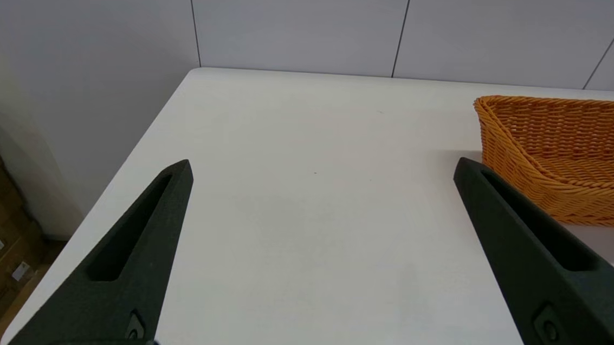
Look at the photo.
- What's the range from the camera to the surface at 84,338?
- 59 millimetres
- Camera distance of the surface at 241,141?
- 491 millimetres
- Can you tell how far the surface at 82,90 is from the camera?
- 717 millimetres
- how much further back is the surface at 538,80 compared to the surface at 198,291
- 400 millimetres
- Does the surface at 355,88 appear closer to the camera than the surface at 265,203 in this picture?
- no
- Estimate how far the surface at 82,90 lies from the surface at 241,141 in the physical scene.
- 454 millimetres
